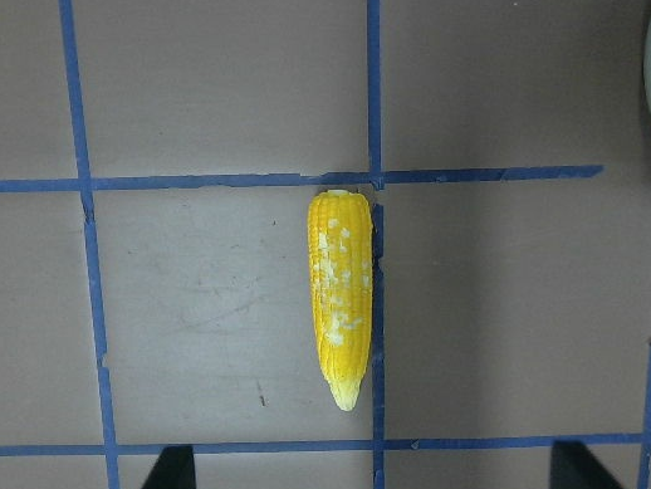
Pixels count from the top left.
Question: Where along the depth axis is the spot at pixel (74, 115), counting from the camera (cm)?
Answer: 46.3

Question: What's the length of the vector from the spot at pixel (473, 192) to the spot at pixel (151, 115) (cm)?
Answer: 26.6

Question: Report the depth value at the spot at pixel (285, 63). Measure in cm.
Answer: 45.6

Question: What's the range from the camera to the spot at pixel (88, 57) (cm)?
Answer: 45.5

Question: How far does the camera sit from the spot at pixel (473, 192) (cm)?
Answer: 47.5

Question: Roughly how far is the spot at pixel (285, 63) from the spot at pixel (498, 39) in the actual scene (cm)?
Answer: 16.5

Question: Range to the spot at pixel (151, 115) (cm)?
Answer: 46.3

